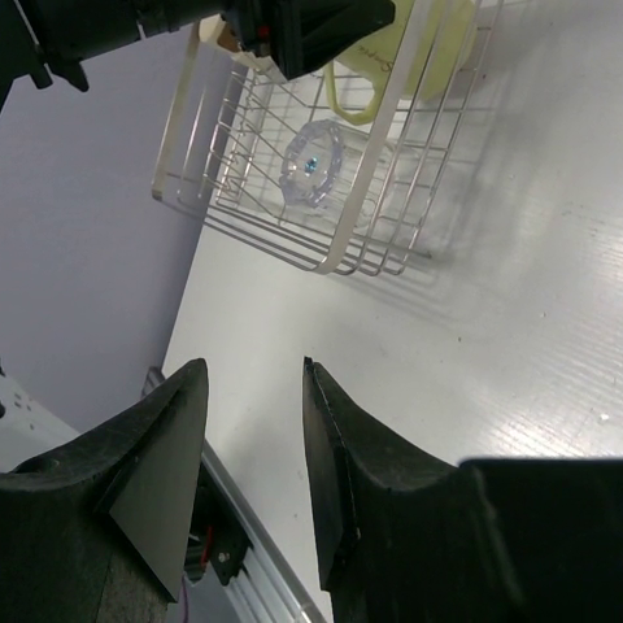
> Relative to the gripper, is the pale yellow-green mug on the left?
No
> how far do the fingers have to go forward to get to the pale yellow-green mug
Around 28.6cm
